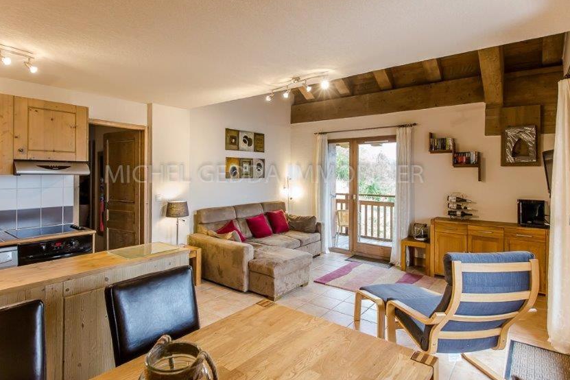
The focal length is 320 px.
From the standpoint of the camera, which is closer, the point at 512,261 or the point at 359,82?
the point at 512,261

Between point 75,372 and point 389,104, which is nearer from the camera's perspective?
point 75,372

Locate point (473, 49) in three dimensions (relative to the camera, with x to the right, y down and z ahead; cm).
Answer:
(140, -106, 246)

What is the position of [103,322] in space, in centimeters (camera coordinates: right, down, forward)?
(-112, 81, 195)

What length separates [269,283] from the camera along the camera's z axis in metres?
3.77

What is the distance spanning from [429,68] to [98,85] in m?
4.44

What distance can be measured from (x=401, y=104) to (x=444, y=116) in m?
0.68

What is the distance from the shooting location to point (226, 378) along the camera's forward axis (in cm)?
112

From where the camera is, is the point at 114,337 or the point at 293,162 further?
the point at 293,162

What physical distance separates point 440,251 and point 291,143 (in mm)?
3412

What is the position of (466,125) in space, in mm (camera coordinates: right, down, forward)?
(2677, -974, 4936)

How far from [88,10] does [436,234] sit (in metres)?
4.81

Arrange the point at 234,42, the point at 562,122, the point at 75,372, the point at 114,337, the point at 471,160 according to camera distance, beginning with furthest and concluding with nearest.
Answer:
the point at 471,160, the point at 562,122, the point at 234,42, the point at 75,372, the point at 114,337

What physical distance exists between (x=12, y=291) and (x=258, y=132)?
4805 mm

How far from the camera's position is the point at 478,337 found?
2.19 meters

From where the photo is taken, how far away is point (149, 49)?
231cm

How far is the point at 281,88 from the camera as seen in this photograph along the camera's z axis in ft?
11.5

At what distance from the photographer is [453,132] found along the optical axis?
5.05 metres

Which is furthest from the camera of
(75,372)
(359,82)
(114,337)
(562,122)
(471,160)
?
(359,82)

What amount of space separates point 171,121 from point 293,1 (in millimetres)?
3143

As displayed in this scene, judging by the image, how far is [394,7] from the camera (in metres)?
1.80

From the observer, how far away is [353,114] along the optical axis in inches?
232

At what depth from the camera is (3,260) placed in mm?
2571
